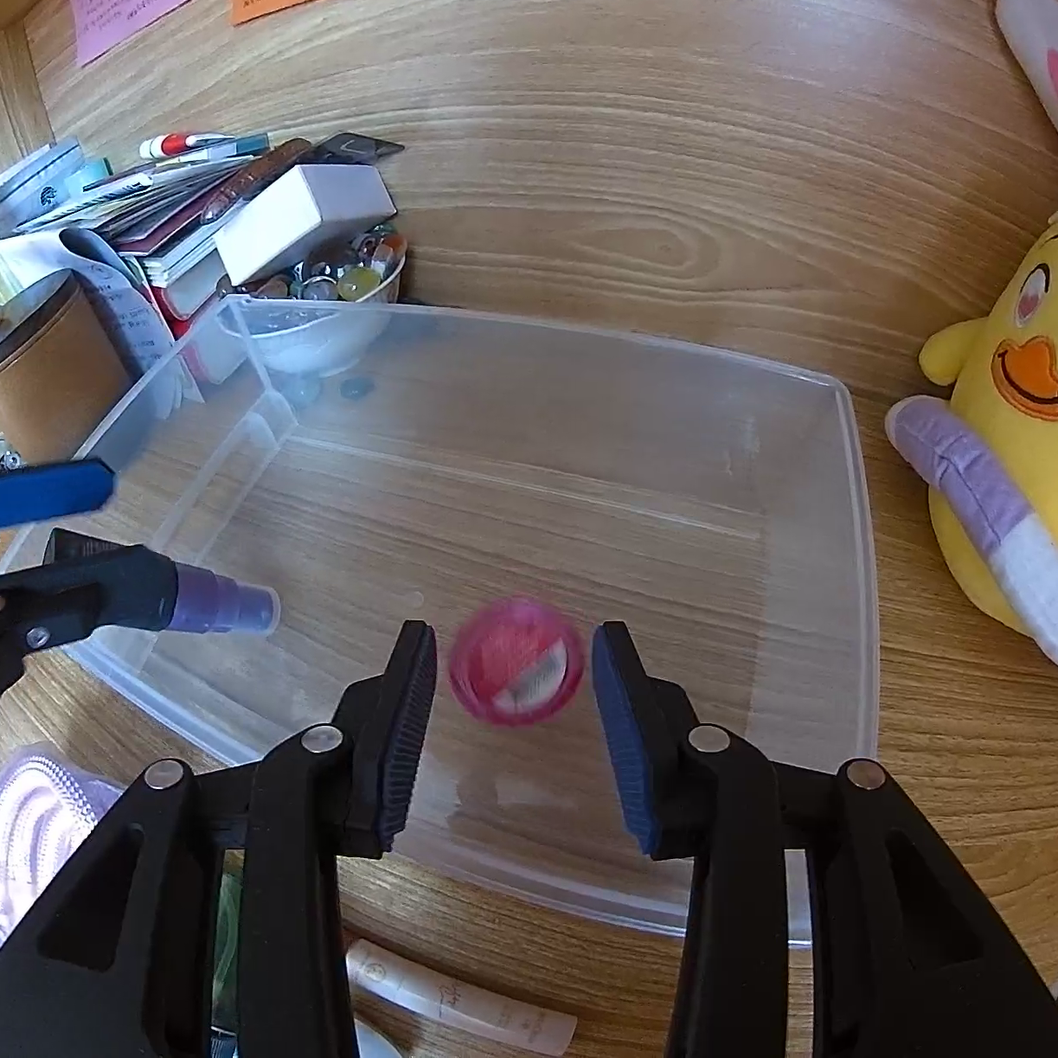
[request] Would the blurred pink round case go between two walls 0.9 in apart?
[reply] nope
